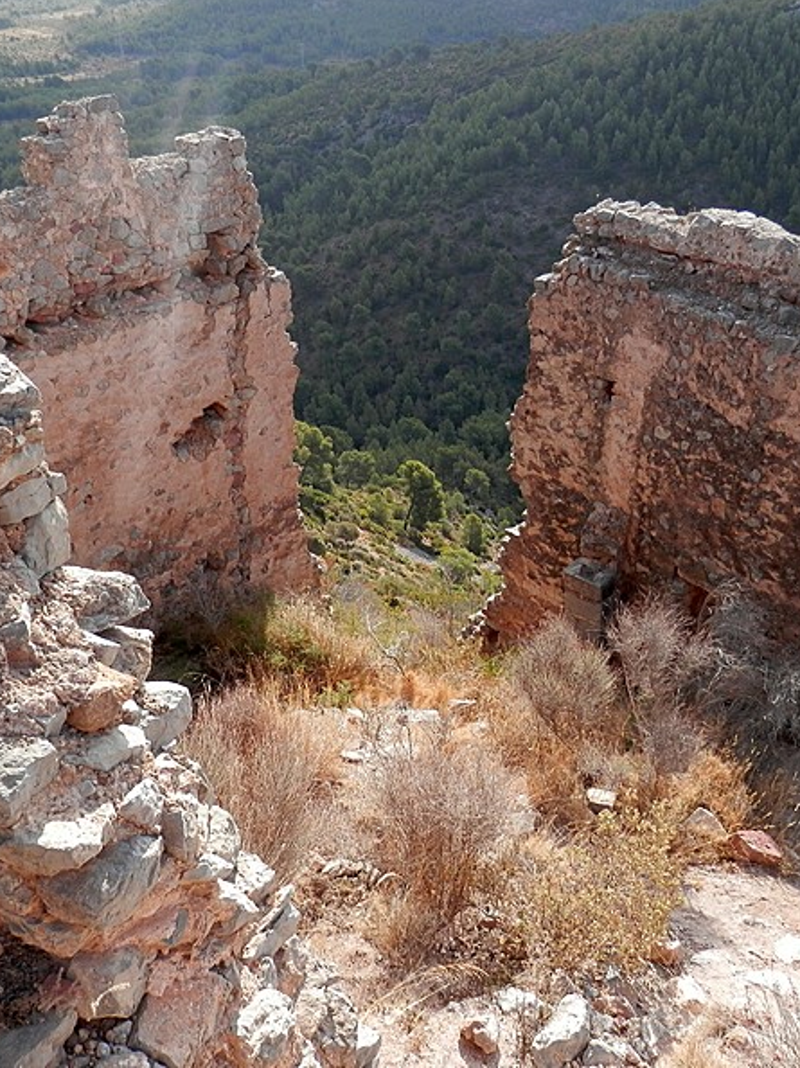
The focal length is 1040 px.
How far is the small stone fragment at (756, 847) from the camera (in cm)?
471.5
